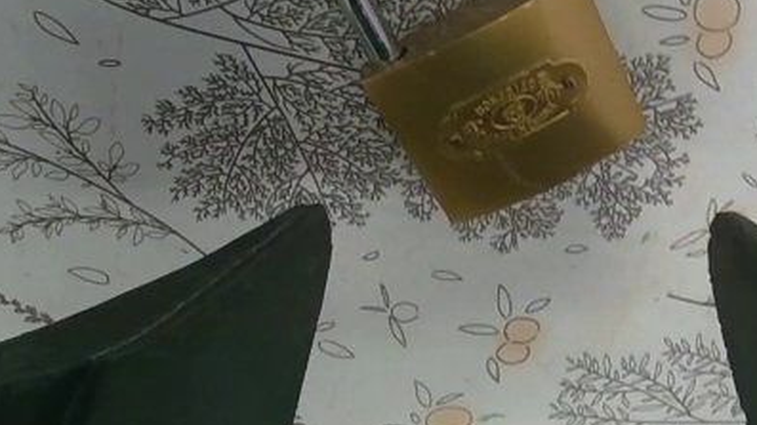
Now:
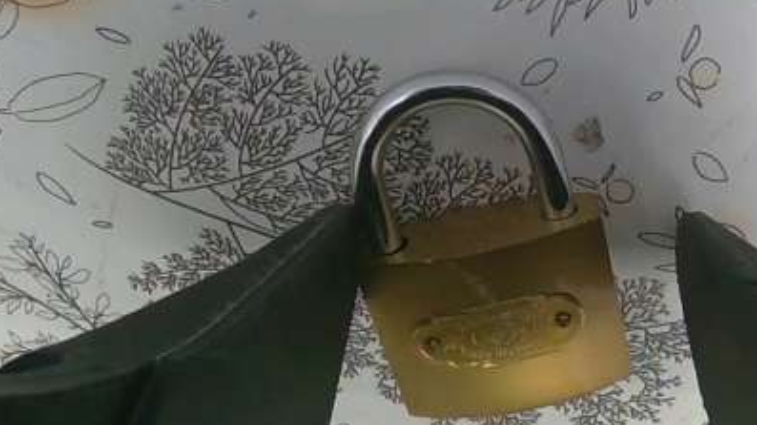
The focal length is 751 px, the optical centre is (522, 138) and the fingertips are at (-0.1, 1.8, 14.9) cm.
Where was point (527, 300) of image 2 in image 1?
[533, 70]
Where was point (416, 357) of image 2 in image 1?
[442, 157]
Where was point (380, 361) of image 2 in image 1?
[406, 177]
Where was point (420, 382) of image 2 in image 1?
[448, 184]
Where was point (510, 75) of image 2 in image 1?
out of view
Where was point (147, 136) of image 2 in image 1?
out of view
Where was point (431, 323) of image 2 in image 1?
[450, 113]
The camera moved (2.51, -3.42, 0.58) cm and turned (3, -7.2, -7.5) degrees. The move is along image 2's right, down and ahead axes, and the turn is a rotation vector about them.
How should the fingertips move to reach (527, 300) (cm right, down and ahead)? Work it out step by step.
Match in image 1: (533, 70)
Lens distortion: small
With the camera's turn undone = (533, 70) rotated by (-3, 7.2, 7.5) degrees = (634, 117)
Parallax in y = 117 - 300 = -183 px
Pixels from centre = 117 - 138 = -21 px
Depth = (focal length · move down - pixels from centre · move ahead) / parallax = (751 · (-3.42) - (-21) · 0.58) / (-183) = (-2568.42 - (-12.18)) / (-183) = -2556.24 / (-183) = 14.0 cm
Right of the camera = (x - centre x) · depth / focal length = (527 - 522) · 14.0 / 751 = 0.1 cm
Down from the camera = (y - centre y) · depth / focal length = (300 - 138) · 14.0 / 751 = 3.0 cm
Offset = (right, down, depth) - fingertips = (0.1, 3.0, 14.0) - (-0.1, 1.8, 14.9) = (0.2, 1.2, -0.9) cm
Between the fingers? yes
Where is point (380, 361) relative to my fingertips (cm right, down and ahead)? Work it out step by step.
Match in image 1: (406, 177)
Lens distortion: small
With the camera's turn undone = (406, 177) rotated by (-3, 7.2, 7.5) degrees = (494, 207)
Parallax in y = 207 - 361 = -154 px
Pixels from centre = 207 - 138 = 69 px
Depth = (focal length · move down - pixels from centre · move ahead) / parallax = (751 · (-3.42) - 69 · 0.58) / (-154) = (-2568.42 - 40.02) / (-154) = -2608.44 / (-154) = 16.9 cm
Right of the camera = (x - centre x) · depth / focal length = (380 - 522) · 16.9 / 751 = -3.2 cm
Down from the camera = (y - centre y) · depth / focal length = (361 - 138) · 16.9 / 751 = 5.0 cm
Offset = (right, down, depth) - fingertips = (-3.2, 5.0, 16.9) - (-0.1, 1.8, 14.9) = (-3.1, 3.2, 2.0) cm
Between the fingers? no
